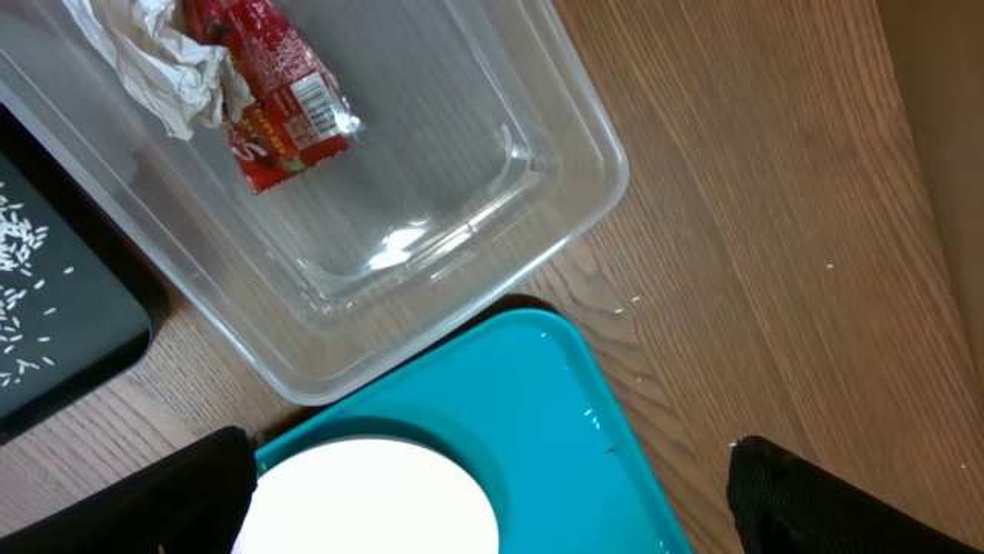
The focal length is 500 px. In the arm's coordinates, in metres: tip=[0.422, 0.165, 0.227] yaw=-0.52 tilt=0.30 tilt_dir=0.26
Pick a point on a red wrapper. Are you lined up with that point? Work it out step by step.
Red wrapper: pixel (288, 133)
Where the gripper would land: (412, 245)
Offset right in the picture ≈ -0.063 m
Offset up in the picture ≈ 0.066 m
Picture right, in the arm's axes = (cos(yaw), sin(yaw)) = (cos(-0.52), sin(-0.52)) = (0.868, -0.497)
Picture up, in the arm's axes = (-sin(yaw), cos(yaw)) = (0.497, 0.868)
Move = offset right × picture right + offset up × picture up = -0.063 × (0.868, -0.497) + 0.066 × (0.497, 0.868) = (-0.022, 0.089) m
Goal = tip + move = (0.422, 0.165) + (-0.022, 0.089) = (0.400, 0.254) m
Length of the move = √((-0.022)² + 0.089²) = 0.092 m
Lined up (within 0.02 m)? 0.092 ≥ 0.02, so no
